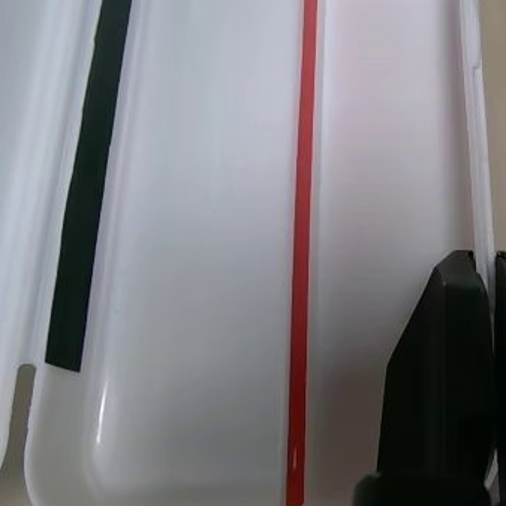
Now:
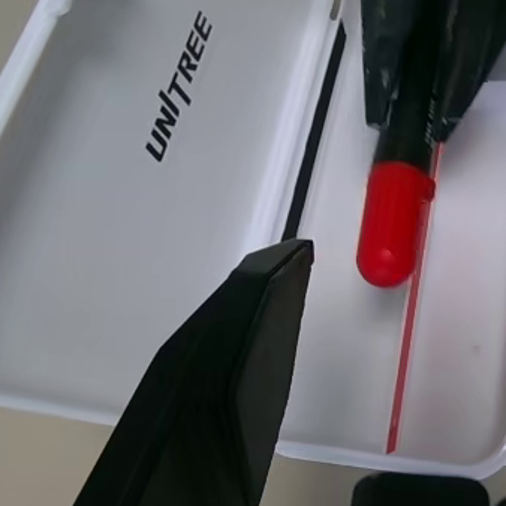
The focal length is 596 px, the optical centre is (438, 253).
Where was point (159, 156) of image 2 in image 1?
out of view
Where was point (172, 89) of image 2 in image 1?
out of view
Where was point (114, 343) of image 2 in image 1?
out of view
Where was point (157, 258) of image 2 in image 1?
out of view
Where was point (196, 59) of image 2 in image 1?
out of view
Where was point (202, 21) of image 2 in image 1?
out of view
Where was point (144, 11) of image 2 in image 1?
out of view
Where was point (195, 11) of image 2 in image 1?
out of view
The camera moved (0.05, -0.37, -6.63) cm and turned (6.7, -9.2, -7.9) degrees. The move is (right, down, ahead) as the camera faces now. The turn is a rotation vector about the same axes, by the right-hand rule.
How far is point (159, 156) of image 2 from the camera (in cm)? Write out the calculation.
Same point in image 1: out of view, so can't triangulate
Estimated depth ~ 17.5 cm
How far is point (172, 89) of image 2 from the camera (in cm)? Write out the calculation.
Same point in image 1: out of view, so can't triangulate
Estimated depth ~ 18.0 cm
